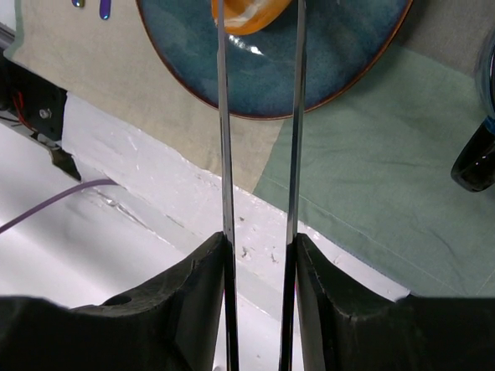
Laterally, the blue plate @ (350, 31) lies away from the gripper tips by fifty-six millimetres to the right.
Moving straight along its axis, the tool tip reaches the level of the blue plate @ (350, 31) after one hundred forty-two millimetres.
